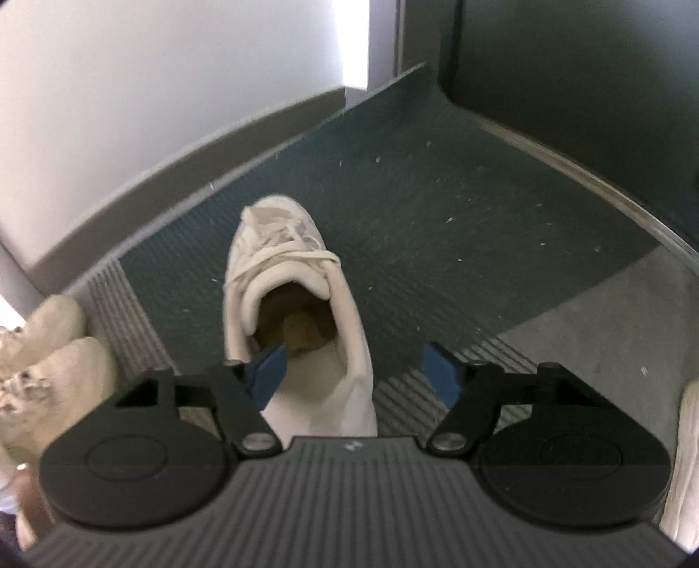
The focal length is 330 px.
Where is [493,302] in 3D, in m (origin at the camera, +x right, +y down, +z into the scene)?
(0.139, 0.024, 0.316)

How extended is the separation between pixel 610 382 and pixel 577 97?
478 millimetres

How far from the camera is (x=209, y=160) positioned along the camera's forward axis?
43.0 centimetres

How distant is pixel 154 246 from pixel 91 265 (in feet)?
0.35

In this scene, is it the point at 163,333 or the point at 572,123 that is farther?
the point at 572,123

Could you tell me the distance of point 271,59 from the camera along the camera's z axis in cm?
41.4

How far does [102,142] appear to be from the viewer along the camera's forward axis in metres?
0.28

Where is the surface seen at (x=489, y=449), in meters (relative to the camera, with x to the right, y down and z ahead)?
(0.026, 0.034, 0.054)

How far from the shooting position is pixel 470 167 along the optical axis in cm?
46.7

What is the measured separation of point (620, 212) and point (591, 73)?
0.821 ft

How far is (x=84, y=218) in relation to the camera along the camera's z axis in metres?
0.31

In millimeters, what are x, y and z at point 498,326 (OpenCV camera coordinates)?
(138, 47, 298)

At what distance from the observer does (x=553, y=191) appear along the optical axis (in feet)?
1.45

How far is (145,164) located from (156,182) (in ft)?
0.10

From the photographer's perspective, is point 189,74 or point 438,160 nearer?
point 189,74

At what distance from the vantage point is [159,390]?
0.07 m

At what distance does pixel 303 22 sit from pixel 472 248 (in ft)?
1.47

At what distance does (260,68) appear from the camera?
0.41 meters

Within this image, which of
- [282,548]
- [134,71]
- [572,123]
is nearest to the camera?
[282,548]

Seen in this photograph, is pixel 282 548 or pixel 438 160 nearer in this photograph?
pixel 282 548

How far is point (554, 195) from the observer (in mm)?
432

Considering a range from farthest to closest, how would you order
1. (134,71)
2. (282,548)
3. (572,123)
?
(572,123)
(134,71)
(282,548)

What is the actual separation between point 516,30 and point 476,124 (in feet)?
0.70
